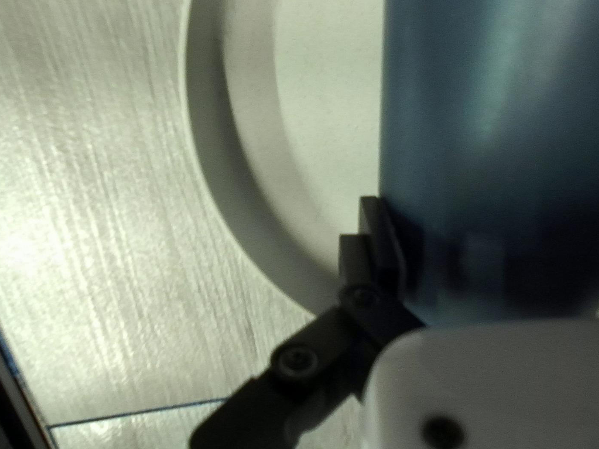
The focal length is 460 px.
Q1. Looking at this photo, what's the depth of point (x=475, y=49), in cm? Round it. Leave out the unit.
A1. 9

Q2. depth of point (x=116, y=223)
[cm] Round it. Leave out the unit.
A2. 23

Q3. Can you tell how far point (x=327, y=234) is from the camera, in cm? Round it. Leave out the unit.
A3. 23

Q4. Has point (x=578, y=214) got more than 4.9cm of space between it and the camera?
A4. yes

